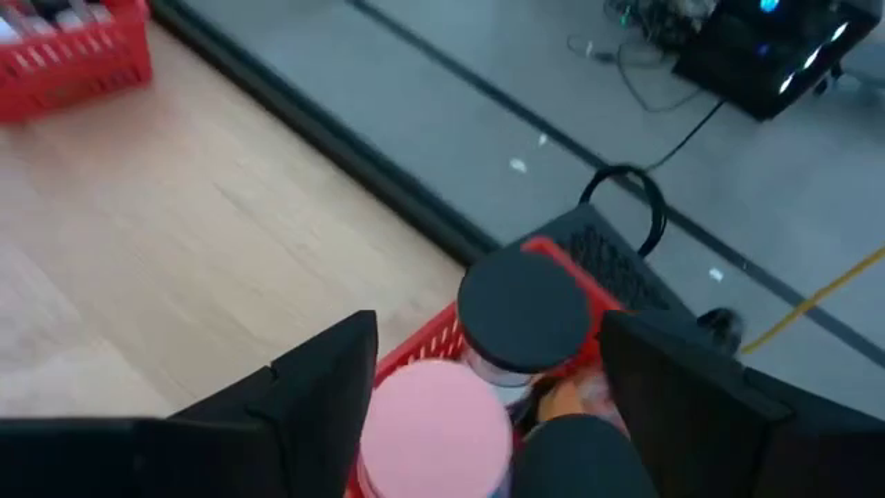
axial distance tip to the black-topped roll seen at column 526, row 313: 42mm
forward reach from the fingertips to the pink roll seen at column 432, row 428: 9mm
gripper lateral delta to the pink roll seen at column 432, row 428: left by 14mm
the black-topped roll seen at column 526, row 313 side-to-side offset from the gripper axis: right by 17mm
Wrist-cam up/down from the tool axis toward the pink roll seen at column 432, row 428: down
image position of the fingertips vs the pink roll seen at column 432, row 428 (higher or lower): higher
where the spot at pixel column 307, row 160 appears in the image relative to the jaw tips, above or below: above
